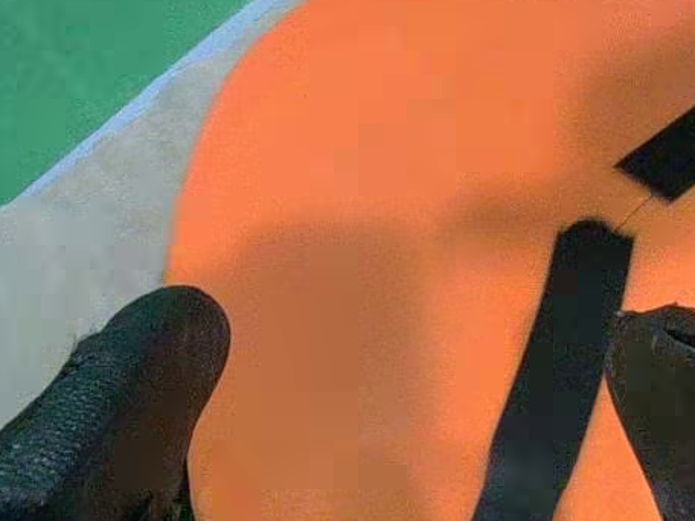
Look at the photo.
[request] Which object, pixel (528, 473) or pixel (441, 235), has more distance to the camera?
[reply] Pixel (441, 235).
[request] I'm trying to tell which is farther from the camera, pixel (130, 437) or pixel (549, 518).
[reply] Pixel (549, 518).
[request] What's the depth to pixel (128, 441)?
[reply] 2.6 in.
